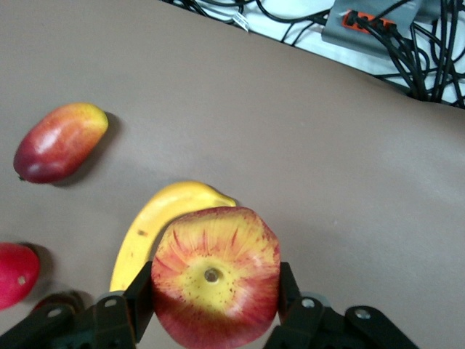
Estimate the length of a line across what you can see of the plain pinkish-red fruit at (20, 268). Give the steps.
Physical size: about 6.4 cm
Opposite edges: (20, 244), (20, 301)
Size in the image = 301 - 244 = 57 px
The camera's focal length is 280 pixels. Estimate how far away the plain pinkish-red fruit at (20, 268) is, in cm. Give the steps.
Depth = focal length * physical size / size in the image = 280 * 6.4 / 57 = 31.4 cm
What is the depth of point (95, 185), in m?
0.36
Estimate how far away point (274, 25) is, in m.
0.37
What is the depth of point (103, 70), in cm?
37.1
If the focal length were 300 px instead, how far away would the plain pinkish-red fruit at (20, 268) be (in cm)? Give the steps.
Depth = focal length * physical size / size in the image = 300 * 6.4 / 57 = 33.7 cm
